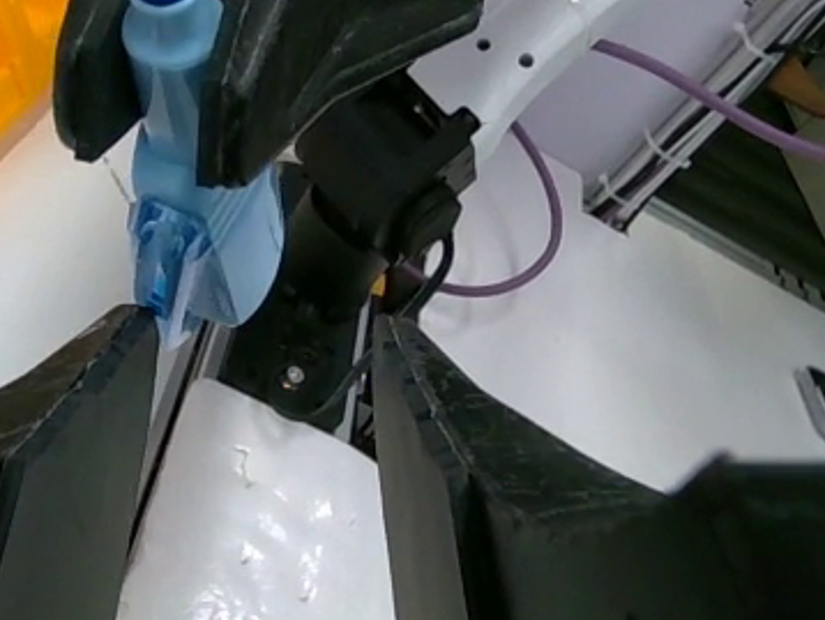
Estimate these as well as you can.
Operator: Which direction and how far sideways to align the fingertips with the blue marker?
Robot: About 5 mm to the left, I think.
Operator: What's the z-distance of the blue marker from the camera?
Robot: It's about 111 mm away.
